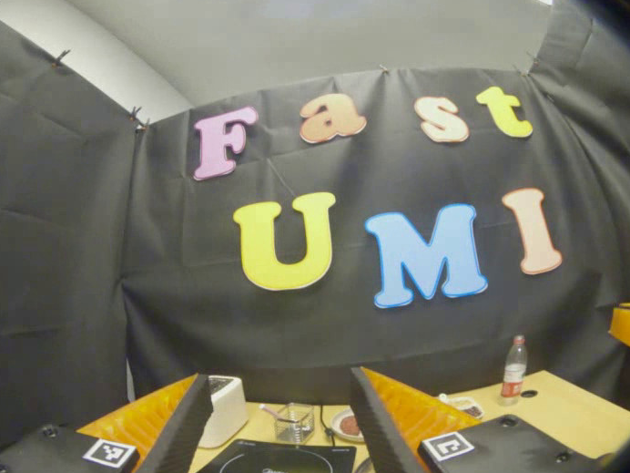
Give the depth of the spot at pixel 173,167 relative to the camera.

115.1 centimeters

Give the depth of the spot at pixel 282,125 relative to the camera.

112.6 centimeters

Please report the distance between the lens and the spot at pixel 36,151.

63.6 centimeters

The spot at pixel 307,338 vs the spot at pixel 403,45, which is nearer the lens?

The spot at pixel 307,338

camera to the spot at pixel 44,360 distance pls

51.2 centimeters

Taking depth into account, what's the distance between the spot at pixel 36,151 and the spot at pixel 44,360?

82.5 centimeters

